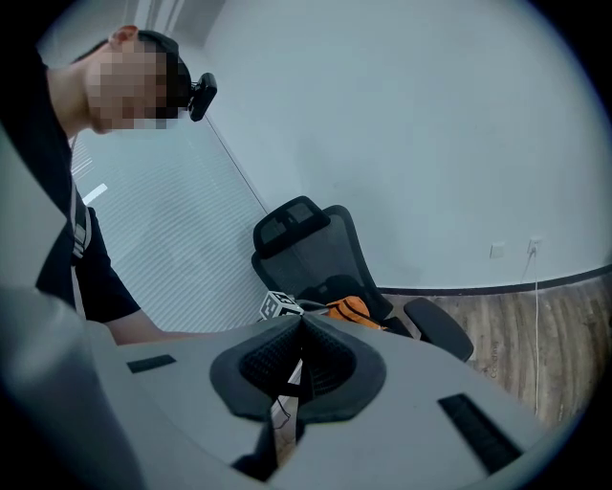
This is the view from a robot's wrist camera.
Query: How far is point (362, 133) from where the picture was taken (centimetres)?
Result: 55.2
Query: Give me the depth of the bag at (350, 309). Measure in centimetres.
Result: 43.3
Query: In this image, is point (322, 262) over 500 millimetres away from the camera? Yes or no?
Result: Yes
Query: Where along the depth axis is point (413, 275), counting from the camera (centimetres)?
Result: 84.1
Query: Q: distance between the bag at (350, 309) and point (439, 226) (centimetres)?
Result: 64.4
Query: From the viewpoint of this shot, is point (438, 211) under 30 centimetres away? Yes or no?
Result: No
